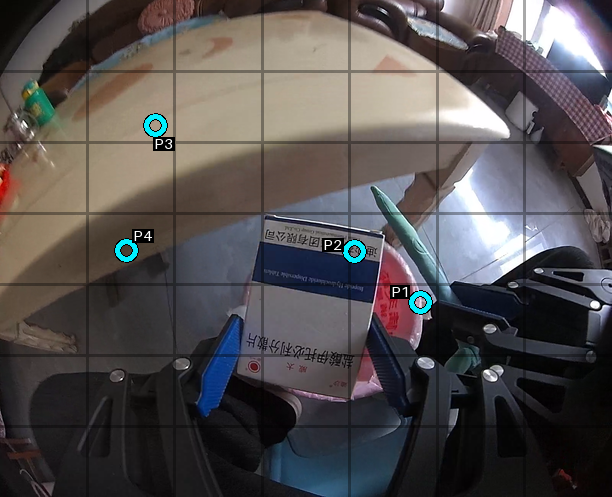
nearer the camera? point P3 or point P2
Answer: Point P2
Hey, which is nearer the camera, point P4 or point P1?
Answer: Point P4
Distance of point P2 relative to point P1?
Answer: About 26.4 centimetres
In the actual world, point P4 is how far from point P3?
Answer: About 14.1 centimetres
